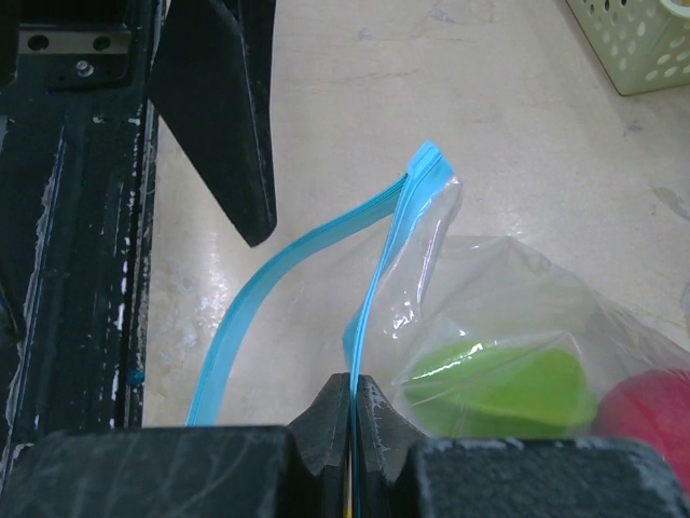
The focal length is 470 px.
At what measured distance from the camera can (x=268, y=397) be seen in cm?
29.0

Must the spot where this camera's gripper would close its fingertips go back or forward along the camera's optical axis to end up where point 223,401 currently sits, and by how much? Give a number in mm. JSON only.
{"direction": "forward", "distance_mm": 146}

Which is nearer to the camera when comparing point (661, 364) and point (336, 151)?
point (661, 364)

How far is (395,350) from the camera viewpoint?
0.290m

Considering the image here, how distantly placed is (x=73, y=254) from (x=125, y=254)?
3.7 centimetres

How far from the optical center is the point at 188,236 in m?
0.342

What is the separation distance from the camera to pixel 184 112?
163 mm

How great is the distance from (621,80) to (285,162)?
26.7 centimetres

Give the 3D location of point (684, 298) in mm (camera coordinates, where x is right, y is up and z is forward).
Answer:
(219, -25, 292)

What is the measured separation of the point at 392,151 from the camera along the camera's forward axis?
35.8 centimetres

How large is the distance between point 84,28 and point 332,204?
0.675 feet

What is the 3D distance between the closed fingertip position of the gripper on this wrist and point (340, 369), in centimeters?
15.1

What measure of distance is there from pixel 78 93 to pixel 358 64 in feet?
0.783

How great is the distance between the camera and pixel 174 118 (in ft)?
0.548

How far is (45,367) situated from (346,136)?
0.262 metres

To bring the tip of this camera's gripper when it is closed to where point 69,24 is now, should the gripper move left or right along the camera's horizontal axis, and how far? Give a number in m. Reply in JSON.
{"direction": "left", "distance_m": 0.091}

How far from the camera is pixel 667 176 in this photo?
1.080 feet

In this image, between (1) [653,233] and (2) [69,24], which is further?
(1) [653,233]

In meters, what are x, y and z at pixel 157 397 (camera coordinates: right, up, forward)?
(-0.118, -0.087, 0.296)

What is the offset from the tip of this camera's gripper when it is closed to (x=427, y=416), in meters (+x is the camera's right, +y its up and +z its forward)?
(0.042, -0.048, 0.108)

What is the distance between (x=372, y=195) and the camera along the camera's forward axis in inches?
13.48

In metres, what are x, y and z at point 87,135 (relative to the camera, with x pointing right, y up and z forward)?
(-0.207, 0.099, 0.382)

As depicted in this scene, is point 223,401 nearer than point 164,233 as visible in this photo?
Yes

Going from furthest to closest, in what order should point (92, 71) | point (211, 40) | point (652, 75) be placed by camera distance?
1. point (92, 71)
2. point (652, 75)
3. point (211, 40)

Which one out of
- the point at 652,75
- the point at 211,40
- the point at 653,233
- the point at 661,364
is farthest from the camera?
the point at 652,75

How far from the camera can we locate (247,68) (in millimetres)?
141

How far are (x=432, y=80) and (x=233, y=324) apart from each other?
0.822 feet
